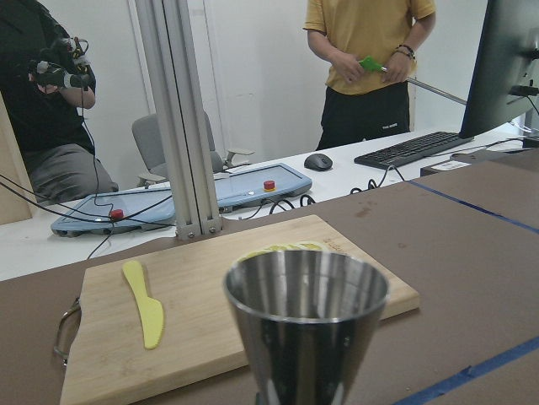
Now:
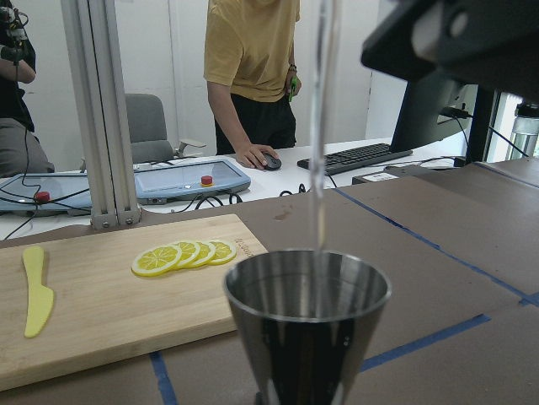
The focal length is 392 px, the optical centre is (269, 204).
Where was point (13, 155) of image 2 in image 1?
[81, 178]
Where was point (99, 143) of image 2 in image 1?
[181, 156]
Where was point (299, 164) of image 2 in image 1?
[356, 160]
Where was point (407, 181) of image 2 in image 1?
[483, 167]
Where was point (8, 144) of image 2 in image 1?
[75, 168]
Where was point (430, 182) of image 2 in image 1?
[510, 165]
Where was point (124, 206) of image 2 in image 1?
[206, 215]
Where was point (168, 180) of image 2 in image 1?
[231, 188]
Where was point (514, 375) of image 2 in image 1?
out of view
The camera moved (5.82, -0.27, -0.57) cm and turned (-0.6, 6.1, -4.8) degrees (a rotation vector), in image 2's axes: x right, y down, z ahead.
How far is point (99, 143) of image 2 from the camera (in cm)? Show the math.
Match in image 1: (181, 156)
Lens distortion: small
With the camera's turn undone = (181, 156) rotated by (0.6, -6.1, 4.8) degrees = (141, 141)
Disparity in x = 141 - 99 = 42 px
Pixels from centre = 141 - 269 = -128 px
Depth = (focal length * move right - pixels from centre * move ahead) / disparity = (392 * 5.82 - (-128) * (-0.57)) / 42 = (2281.44 - 72.96) / 42 = 2208.48 / 42 = 52.6 cm
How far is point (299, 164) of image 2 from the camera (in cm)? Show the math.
Match in image 1: (356, 160)
Lens distortion: small
With the camera's turn undone = (356, 160) rotated by (0.6, -6.1, 4.8) degrees = (317, 162)
Disparity in x = 317 - 299 = 18 px
Pixels from centre = 317 - 269 = 48 px
Depth = (focal length * move right - pixels from centre * move ahead) / disparity = (392 * 5.82 - 48 * (-0.57)) / 18 = (2281.44 - (-27.36)) / 18 = 2308.8 / 18 = 128.3 cm
